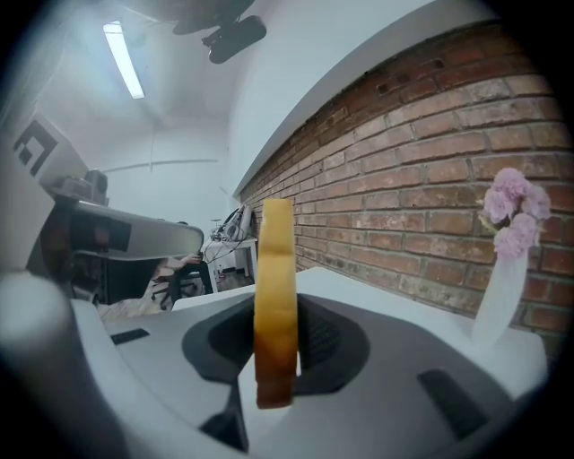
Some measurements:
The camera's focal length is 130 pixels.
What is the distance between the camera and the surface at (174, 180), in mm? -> 1752
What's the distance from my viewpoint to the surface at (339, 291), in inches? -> 15.2
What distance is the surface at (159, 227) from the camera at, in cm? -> 8.5
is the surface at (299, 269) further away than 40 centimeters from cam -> yes
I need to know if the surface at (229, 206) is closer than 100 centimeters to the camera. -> no
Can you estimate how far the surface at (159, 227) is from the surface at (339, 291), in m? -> 0.455
